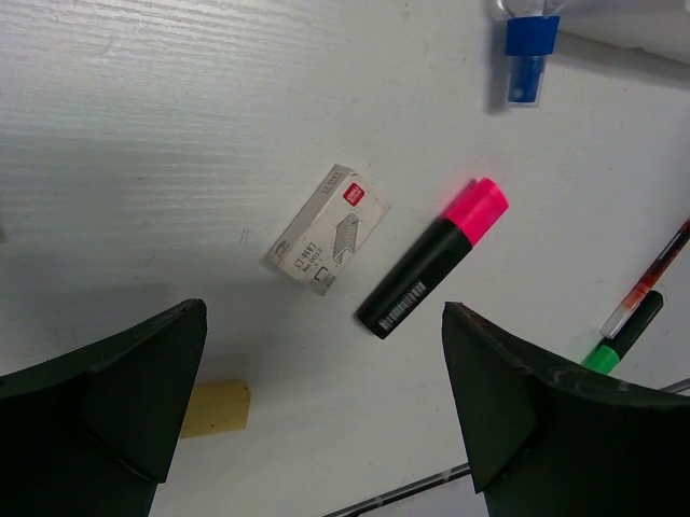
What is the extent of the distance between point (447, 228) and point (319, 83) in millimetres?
101

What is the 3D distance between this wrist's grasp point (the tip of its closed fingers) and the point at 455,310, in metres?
0.046

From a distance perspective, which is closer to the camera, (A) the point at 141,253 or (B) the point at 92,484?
(B) the point at 92,484

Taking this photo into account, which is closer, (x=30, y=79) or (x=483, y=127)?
(x=30, y=79)

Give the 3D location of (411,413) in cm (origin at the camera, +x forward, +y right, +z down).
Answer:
(29.1, 5.1, 10.4)

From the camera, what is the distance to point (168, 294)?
183mm

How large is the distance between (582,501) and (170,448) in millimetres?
103

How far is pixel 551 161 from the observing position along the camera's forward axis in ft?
0.873

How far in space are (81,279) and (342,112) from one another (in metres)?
0.129

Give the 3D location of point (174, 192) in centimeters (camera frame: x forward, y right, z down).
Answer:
(16.9, -6.5, -2.8)

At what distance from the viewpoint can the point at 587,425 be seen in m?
0.062

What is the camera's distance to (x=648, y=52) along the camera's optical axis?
273mm

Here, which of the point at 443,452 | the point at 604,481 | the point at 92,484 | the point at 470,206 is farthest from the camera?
the point at 443,452

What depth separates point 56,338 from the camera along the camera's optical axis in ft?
0.550

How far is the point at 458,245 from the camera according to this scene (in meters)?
0.231

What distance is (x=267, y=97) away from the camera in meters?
0.173

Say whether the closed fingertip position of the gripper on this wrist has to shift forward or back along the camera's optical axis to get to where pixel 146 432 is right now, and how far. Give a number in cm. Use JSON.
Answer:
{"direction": "back", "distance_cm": 4.5}

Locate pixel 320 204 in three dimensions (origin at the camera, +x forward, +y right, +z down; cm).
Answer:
(18.9, -0.7, -2.6)

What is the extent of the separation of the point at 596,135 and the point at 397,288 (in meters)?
0.178

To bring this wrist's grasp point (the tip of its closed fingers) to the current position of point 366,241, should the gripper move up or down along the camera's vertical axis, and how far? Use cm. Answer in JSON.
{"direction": "up", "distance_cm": 2.8}

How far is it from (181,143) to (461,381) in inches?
5.23

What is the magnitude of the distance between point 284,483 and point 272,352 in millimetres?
97

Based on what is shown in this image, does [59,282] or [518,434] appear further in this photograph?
[59,282]

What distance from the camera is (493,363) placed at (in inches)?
3.92

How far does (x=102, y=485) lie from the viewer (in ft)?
0.282

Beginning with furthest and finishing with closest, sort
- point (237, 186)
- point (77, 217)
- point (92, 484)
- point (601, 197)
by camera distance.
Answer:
point (601, 197) > point (237, 186) > point (77, 217) > point (92, 484)

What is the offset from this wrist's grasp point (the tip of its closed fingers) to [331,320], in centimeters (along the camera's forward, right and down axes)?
(8.0, 0.2, 1.5)
